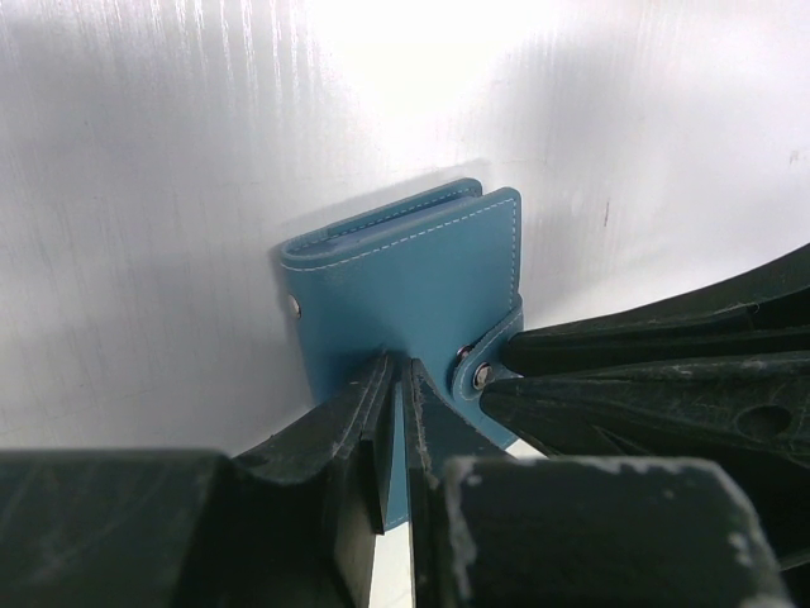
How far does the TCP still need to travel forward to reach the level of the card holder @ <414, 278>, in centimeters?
1.8

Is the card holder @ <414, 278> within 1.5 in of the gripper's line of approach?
yes

